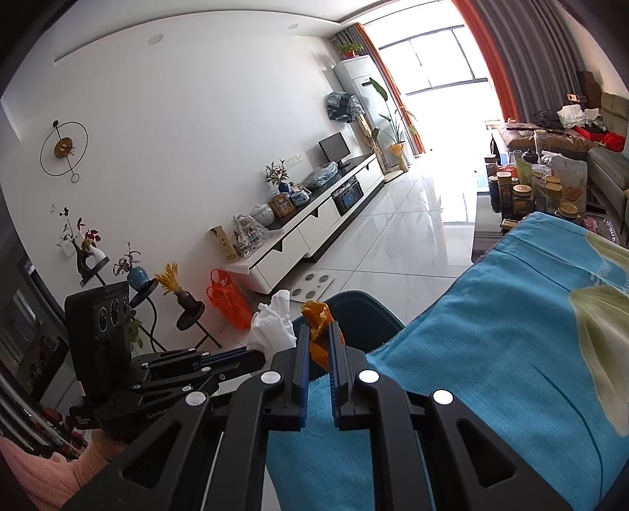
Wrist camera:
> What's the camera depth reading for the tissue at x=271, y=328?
~0.23 m
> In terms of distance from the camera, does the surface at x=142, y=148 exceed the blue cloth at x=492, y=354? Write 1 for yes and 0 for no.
1
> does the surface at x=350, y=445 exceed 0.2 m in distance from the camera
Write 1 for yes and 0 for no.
0
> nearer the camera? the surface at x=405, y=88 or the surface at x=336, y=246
the surface at x=336, y=246
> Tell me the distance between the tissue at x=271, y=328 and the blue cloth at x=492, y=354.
~0.20 m
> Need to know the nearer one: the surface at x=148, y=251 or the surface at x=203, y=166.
the surface at x=148, y=251
